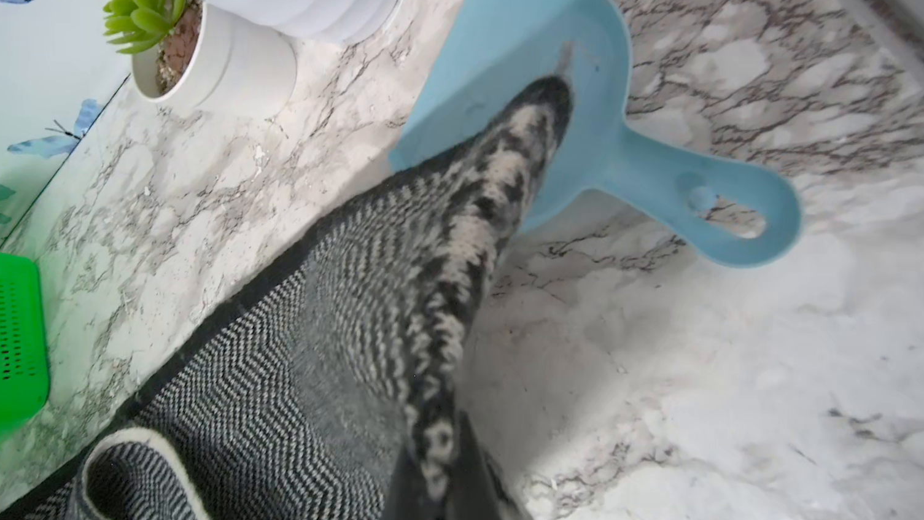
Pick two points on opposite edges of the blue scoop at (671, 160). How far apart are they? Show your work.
Physical size ≈ 20.2 cm
Edge pixels: (441, 51), (801, 222)
Size in pixels = √((801 − 441)² + (222 − 51)²) = 399 px
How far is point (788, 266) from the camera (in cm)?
17.9
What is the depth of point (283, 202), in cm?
33.6
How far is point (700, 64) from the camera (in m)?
0.20
